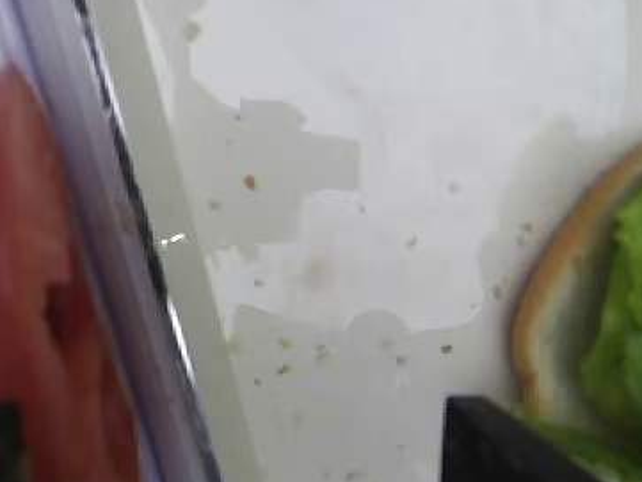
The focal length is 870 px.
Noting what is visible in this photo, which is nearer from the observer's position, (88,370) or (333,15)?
(88,370)

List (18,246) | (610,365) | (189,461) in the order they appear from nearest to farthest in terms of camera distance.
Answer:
1. (18,246)
2. (610,365)
3. (189,461)

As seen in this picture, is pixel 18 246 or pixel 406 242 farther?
pixel 406 242

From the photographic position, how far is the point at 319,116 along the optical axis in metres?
0.185

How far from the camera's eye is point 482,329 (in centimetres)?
20.6

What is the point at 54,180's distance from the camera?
130mm

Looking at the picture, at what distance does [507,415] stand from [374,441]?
9.9 cm

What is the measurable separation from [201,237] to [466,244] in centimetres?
5.9

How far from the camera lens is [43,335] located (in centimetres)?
12.2

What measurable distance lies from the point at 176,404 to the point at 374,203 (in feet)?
0.208

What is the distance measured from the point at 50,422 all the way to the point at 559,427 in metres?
0.114

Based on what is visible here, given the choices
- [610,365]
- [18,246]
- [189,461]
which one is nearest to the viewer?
[18,246]

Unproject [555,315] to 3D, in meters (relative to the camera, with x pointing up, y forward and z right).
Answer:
(-0.016, 0.193, 0.050)

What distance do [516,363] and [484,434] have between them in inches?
3.92

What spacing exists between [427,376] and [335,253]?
3.8 cm

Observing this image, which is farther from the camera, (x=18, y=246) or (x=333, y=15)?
(x=333, y=15)

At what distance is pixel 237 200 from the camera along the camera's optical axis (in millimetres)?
186

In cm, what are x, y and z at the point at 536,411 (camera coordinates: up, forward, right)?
(-3.7, 19.7, 4.7)

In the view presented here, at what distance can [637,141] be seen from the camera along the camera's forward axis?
7.89 inches

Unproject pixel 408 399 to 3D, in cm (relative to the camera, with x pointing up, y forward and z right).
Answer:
(-3.7, 20.7, 2.0)

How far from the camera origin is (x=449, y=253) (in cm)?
19.9

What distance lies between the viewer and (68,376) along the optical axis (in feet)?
0.414

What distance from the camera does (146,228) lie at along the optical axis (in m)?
0.183
